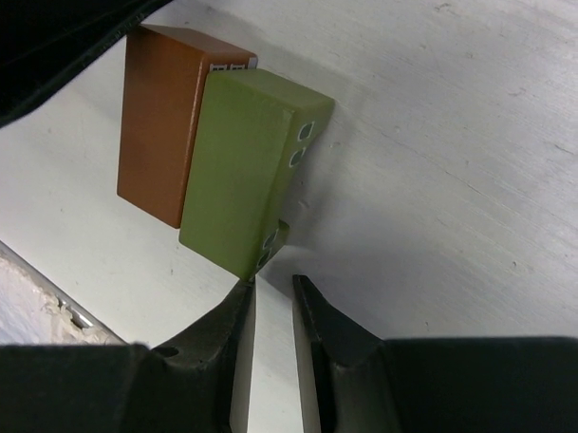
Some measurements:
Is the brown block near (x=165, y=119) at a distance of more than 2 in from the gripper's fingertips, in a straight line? yes
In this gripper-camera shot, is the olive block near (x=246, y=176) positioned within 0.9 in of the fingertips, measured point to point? no
